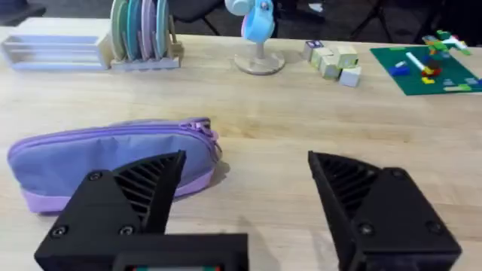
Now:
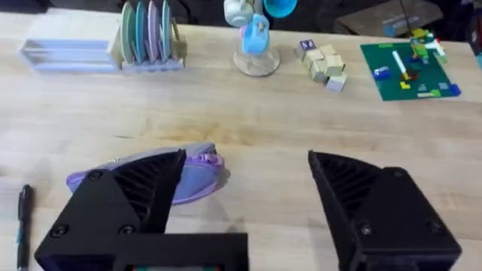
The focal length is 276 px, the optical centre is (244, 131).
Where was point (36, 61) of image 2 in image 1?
[17, 60]
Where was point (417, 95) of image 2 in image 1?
[444, 89]
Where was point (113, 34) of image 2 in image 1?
[103, 31]
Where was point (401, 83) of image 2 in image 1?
[423, 78]
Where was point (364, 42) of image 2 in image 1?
[374, 46]
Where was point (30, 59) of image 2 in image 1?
[10, 57]
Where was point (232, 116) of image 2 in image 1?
[232, 109]
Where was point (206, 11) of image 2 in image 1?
hidden
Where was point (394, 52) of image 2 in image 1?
[407, 53]
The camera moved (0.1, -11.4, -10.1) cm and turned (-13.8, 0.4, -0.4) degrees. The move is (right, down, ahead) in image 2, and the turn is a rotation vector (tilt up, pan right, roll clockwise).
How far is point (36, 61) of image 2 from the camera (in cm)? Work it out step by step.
Match in image 1: (17, 60)
Lens distortion: small
With the camera's turn undone = (17, 60) rotated by (13.8, -0.4, 0.4) degrees = (-9, -20)
Disparity in y = -20 - 61 = -81 px
Pixels from centre = -20 - 131 = -151 px
Depth = (focal length * move down - pixels from centre * move ahead) / disparity = (276 * (-11.4) - (-151) * (-10.1)) / (-81) = (-3146.4 - 1525.1) / (-81) = -4671.5 / (-81) = 57.7 cm
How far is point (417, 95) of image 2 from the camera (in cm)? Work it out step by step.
Match in image 1: (444, 89)
Lens distortion: small
With the camera's turn undone = (444, 89) rotated by (13.8, -0.4, 0.4) degrees = (455, 19)
Disparity in y = 19 - 95 = -76 px
Pixels from centre = 19 - 131 = -112 px
Depth = (focal length * move down - pixels from centre * move ahead) / disparity = (276 * (-11.4) - (-112) * (-10.1)) / (-76) = (-3146.4 - 1131.2) / (-76) = -4277.6 / (-76) = 56.3 cm
